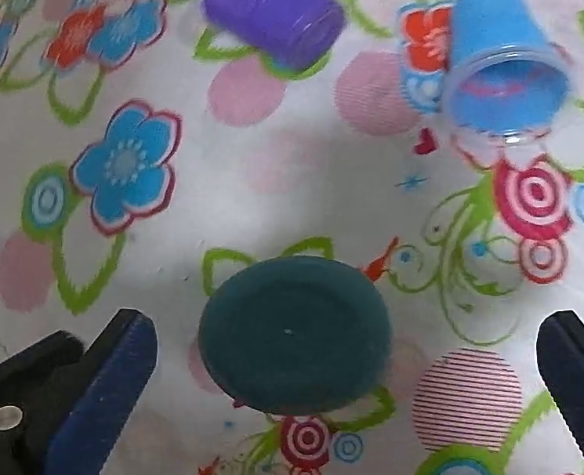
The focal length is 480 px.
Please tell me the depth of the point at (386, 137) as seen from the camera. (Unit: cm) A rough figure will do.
28 centimetres
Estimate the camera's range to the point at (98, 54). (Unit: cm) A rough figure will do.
35 centimetres
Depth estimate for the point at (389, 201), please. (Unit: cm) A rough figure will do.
27 centimetres
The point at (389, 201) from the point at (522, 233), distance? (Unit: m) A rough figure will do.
0.08 metres
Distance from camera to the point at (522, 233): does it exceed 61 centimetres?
no
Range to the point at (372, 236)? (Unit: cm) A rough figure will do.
27 centimetres
